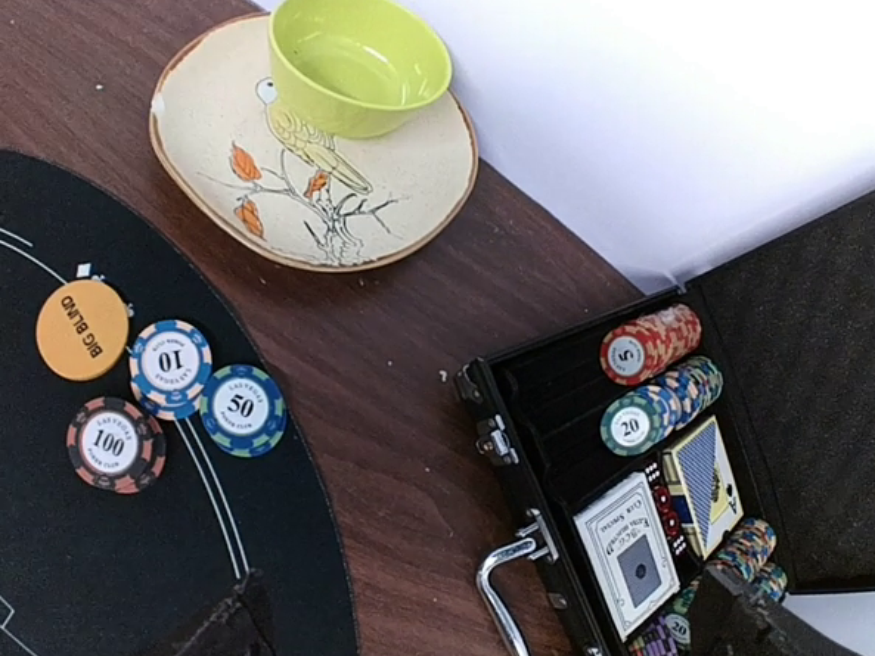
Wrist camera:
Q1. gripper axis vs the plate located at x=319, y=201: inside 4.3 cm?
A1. Nope

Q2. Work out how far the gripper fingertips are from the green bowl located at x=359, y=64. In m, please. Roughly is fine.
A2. Close to 0.32 m.

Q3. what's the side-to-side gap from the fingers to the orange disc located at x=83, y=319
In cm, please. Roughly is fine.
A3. 19 cm left or so.

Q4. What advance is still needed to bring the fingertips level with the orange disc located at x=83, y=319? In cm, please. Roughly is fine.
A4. About 11 cm.

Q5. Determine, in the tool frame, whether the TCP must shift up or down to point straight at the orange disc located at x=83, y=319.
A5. Move up.

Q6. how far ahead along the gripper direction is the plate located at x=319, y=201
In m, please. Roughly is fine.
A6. 0.21 m from the fingertips.

